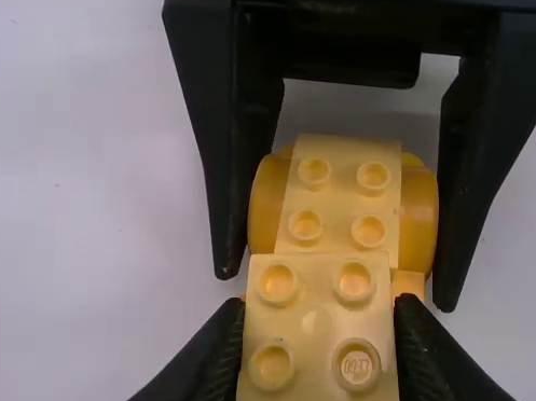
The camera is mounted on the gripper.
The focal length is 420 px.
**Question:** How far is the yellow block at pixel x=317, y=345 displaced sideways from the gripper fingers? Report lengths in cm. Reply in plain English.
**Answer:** The lateral shift required before the jaws line up with the yellow block at pixel x=317, y=345 is 0.1 cm to the left.

